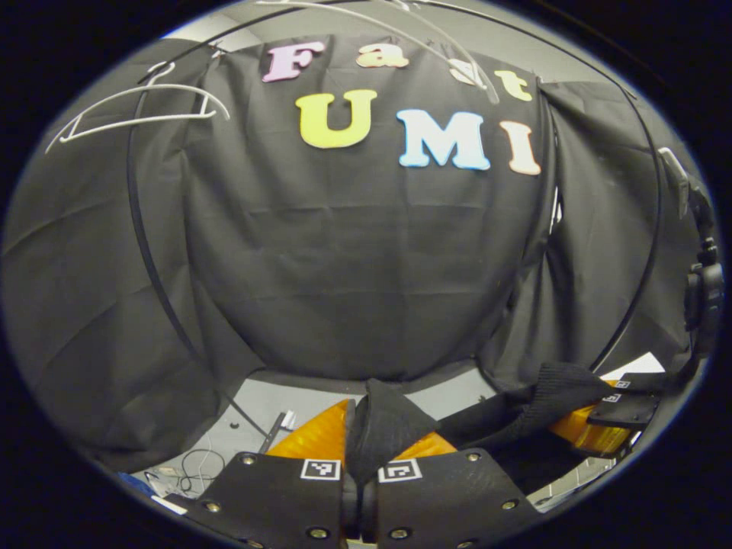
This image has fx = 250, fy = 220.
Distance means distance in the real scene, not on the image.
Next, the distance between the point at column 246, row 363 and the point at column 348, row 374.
53.5 centimetres

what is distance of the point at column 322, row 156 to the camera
77.7 centimetres

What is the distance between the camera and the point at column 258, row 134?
74.6 centimetres

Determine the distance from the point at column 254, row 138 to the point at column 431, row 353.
132.5 centimetres

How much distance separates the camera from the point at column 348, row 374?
111.5 centimetres

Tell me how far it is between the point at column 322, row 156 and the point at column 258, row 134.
30.5 centimetres

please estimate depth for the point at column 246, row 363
108.3 centimetres

